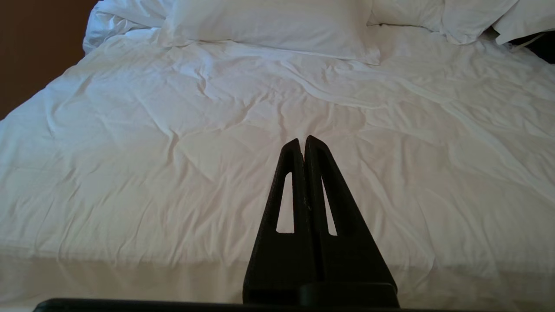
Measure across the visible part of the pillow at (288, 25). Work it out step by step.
Actual size ≈ 73.8 cm
Endpoints: (169, 15), (366, 32)
Size in pixels = √((366 - 169)² + (32 - 15)²) = 198 px
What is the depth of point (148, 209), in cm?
50.1
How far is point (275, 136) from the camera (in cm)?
63.5
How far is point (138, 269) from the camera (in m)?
0.477
